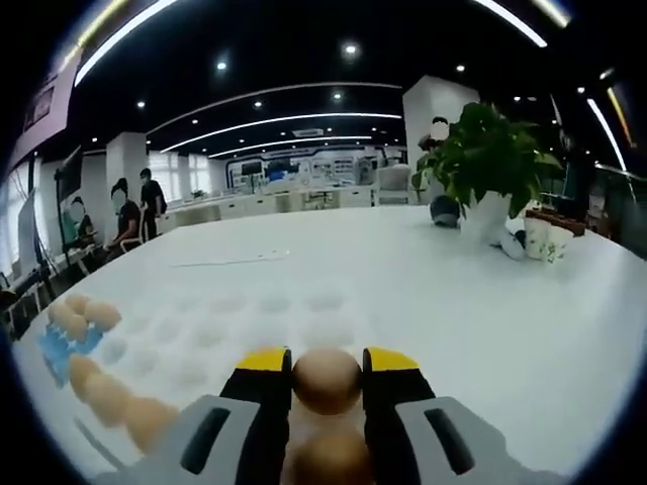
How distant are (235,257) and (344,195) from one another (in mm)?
2319

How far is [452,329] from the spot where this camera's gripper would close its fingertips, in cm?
13.6

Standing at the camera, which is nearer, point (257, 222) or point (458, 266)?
point (458, 266)

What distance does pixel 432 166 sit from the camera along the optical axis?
1.497 ft

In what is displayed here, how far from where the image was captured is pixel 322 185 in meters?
3.11

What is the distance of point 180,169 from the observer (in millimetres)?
5191

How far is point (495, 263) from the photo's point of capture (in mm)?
311

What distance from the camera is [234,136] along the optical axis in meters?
5.00

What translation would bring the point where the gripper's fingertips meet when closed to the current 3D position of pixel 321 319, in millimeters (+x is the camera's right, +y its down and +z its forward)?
(-17, 22, 101)

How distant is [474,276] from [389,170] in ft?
9.11

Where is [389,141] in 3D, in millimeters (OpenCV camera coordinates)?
(1712, -2970, 5125)

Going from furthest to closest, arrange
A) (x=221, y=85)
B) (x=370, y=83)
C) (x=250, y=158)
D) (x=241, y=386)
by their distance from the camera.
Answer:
(x=250, y=158) → (x=370, y=83) → (x=221, y=85) → (x=241, y=386)

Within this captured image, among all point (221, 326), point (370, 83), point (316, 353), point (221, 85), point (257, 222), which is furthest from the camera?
point (370, 83)

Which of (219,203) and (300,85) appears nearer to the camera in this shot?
(219,203)

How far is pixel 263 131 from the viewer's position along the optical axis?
4.97 meters

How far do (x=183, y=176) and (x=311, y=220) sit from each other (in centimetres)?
680.8

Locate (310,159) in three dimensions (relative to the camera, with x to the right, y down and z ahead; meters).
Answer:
(-0.430, -2.425, 5.294)

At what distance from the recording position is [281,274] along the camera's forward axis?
13.79 inches

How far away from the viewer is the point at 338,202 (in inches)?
107.86

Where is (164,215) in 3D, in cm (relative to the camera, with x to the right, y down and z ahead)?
(-246.8, -52.7, 251.8)

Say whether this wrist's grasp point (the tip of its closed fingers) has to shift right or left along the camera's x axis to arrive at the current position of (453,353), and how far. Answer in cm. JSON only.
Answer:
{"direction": "right", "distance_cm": 10.5}

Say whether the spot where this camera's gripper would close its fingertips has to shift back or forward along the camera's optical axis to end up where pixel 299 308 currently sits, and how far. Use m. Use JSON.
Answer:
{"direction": "forward", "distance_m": 0.124}

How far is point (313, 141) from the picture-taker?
16.945 ft

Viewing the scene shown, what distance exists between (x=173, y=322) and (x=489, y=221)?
628 mm

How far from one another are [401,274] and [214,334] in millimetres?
274

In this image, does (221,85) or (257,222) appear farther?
(221,85)

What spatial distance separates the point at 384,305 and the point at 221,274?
0.29 m
